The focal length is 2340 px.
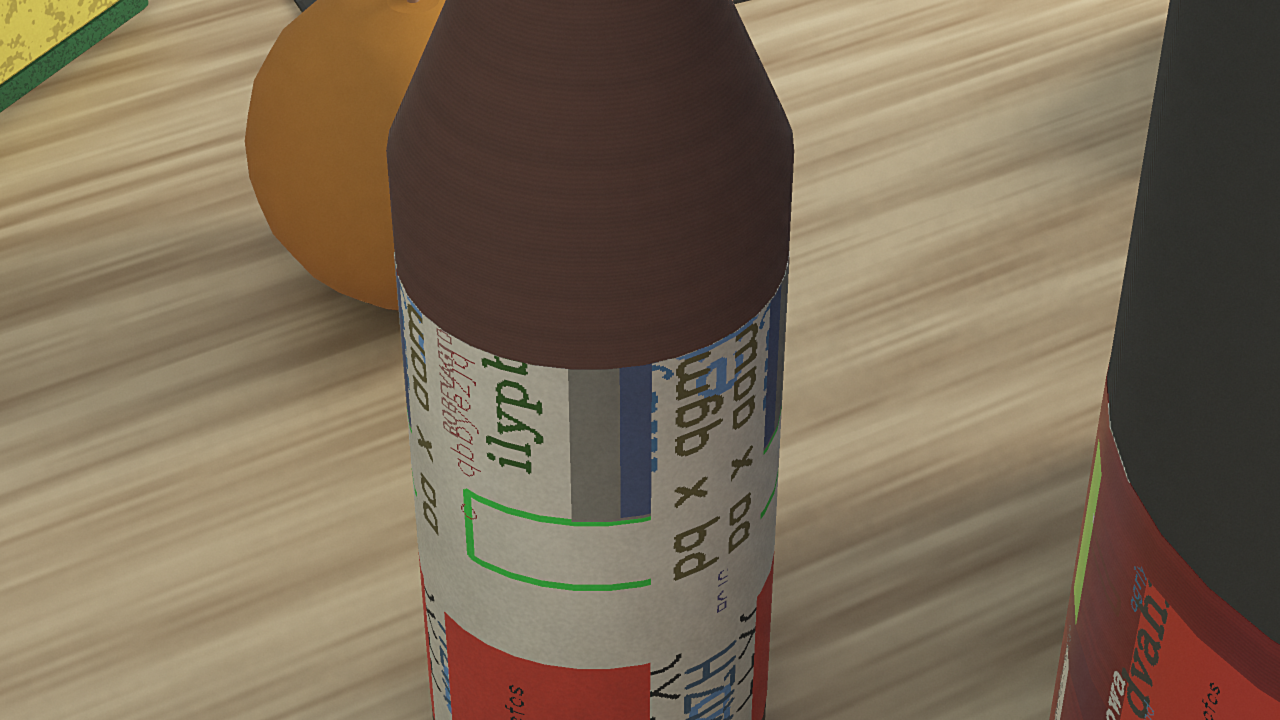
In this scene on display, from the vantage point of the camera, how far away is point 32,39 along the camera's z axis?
1.811 ft

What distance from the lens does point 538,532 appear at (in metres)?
0.332

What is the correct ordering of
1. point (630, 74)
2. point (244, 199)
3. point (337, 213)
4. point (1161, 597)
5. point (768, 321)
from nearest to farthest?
point (1161, 597) → point (630, 74) → point (768, 321) → point (337, 213) → point (244, 199)

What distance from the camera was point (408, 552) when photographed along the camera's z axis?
0.437 m

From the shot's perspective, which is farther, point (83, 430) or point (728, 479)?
point (83, 430)

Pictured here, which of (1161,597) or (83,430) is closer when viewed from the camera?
(1161,597)

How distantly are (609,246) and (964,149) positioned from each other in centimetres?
25.5

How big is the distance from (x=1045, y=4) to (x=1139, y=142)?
0.207 feet

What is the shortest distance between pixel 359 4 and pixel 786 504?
13.0 centimetres

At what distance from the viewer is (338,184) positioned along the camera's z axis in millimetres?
452

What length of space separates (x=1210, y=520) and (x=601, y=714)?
162mm

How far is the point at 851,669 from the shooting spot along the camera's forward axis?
0.414m

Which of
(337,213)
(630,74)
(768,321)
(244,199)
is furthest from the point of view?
(244,199)

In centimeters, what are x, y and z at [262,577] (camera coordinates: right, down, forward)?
(-7.0, 4.0, 43.2)

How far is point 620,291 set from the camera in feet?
0.998

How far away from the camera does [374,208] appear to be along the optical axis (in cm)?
45.2

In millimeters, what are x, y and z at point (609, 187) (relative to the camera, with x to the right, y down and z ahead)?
(-4, -22, 298)

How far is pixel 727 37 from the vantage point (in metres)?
0.304

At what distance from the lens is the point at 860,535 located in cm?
44.1

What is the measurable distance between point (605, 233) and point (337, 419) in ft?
0.585

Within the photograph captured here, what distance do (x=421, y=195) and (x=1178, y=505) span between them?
0.128 meters

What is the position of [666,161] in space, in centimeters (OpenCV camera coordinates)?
(0.3, -2.5, 29.9)
